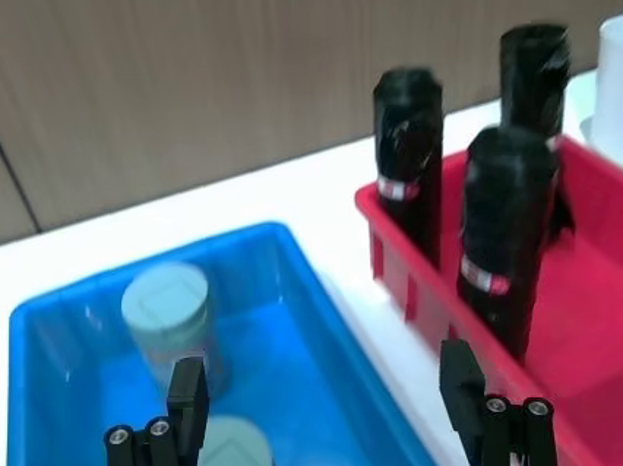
Input: In this picture, how far from the camera is the surface at (398, 119)?
Output: The surface at (398, 119) lies at roughly 0.331 meters from the camera.
Input: Please report the distance between the lens and the surface at (299, 216).
Output: The depth of the surface at (299, 216) is 0.506 meters.
Input: I need to know which of the surface at (328, 119) and the surface at (70, 72) is farther from the camera.
Output: Of the surface at (328, 119) and the surface at (70, 72), the one sitting further away is the surface at (328, 119).
Input: Estimate the camera's range to the surface at (367, 205).
Output: The camera is separated from the surface at (367, 205) by 0.390 meters.
Input: From the camera, how far is the surface at (160, 162)?
Output: Seen from the camera, the surface at (160, 162) lies at a depth of 0.517 meters.
Input: Estimate the camera's range to the surface at (220, 65).
Output: Measured from the camera, the surface at (220, 65) is 0.482 meters away.
